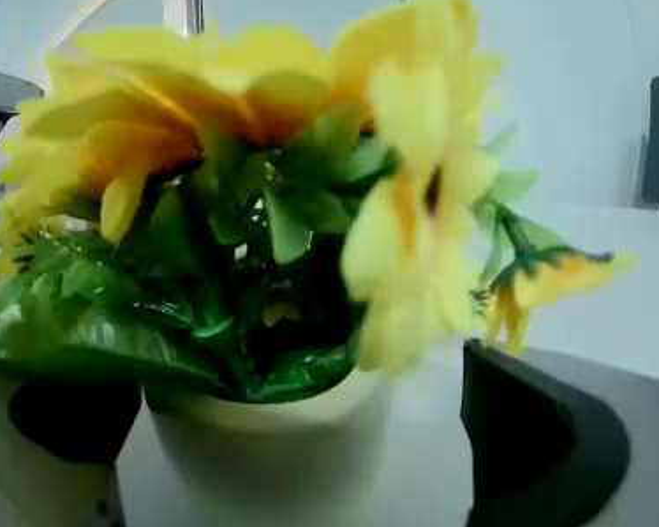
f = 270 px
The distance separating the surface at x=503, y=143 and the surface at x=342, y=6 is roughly 0.57 metres.
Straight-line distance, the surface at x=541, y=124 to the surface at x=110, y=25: 1.62 metres.
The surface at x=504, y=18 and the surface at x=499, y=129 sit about 0.23 metres from each other.
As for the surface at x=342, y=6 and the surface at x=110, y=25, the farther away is the surface at x=110, y=25.
